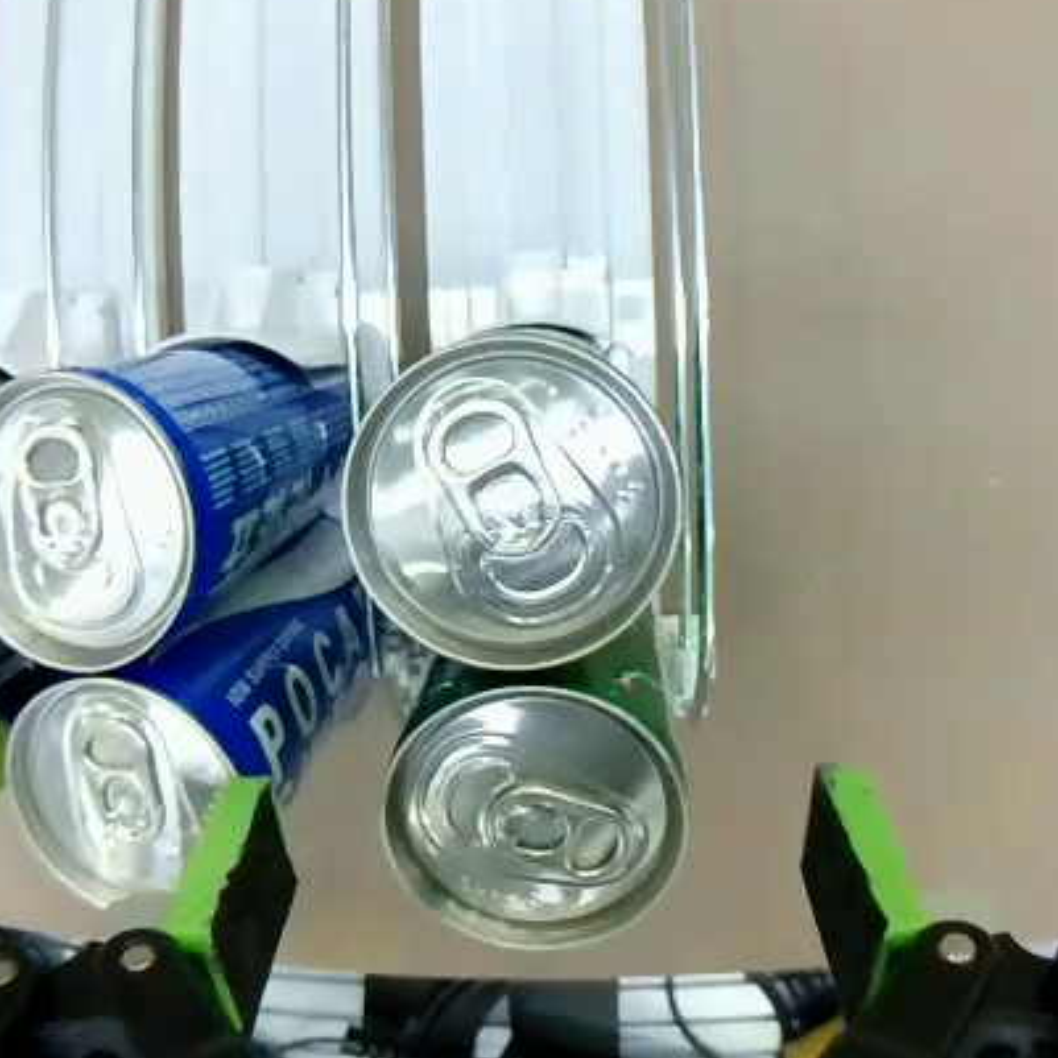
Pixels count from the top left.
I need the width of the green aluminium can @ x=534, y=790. That'd be about 5.1 centimetres.
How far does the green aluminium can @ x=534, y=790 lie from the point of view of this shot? Maybe 15.0 centimetres.
